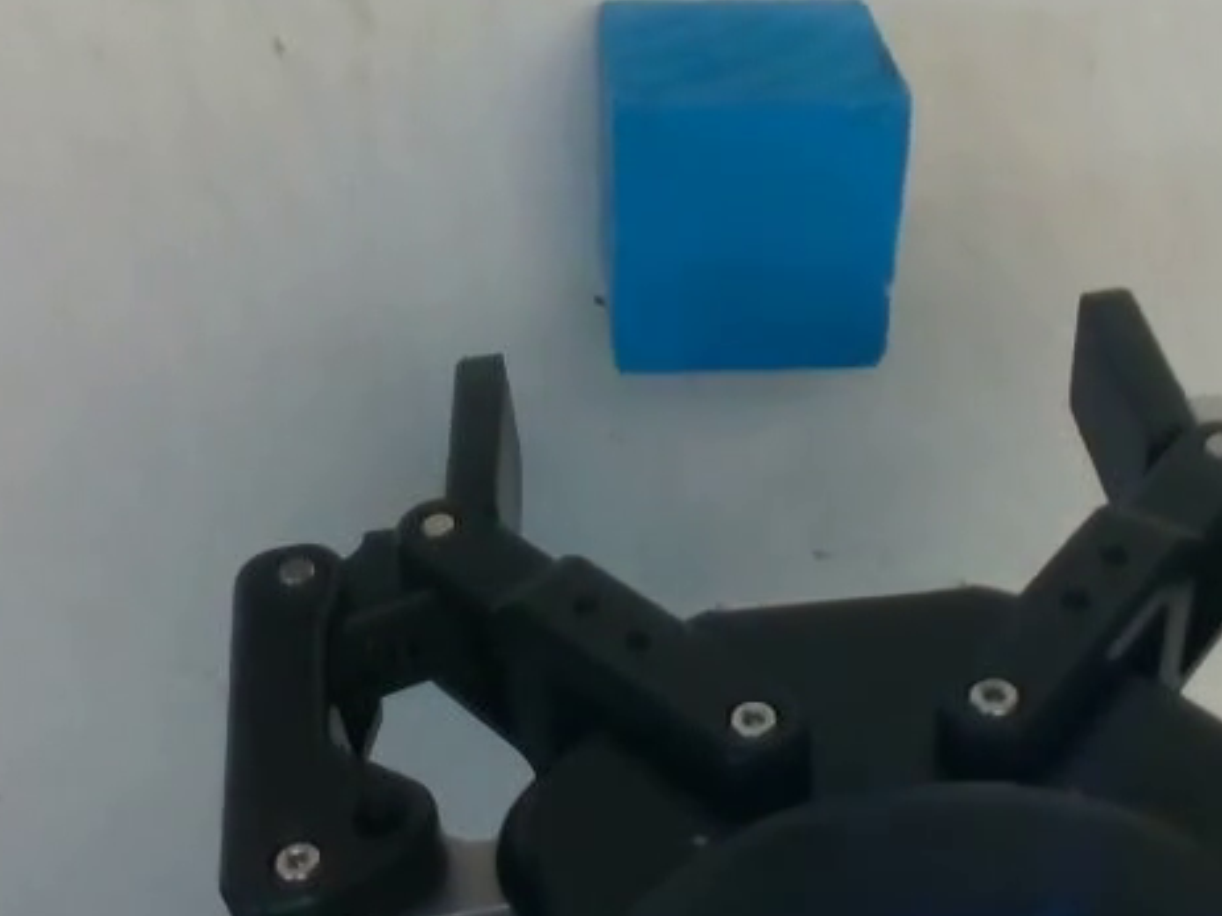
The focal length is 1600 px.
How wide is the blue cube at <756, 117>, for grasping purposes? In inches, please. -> Roughly 1.9 inches.
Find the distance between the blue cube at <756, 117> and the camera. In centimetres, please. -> About 25.4 centimetres from the camera.
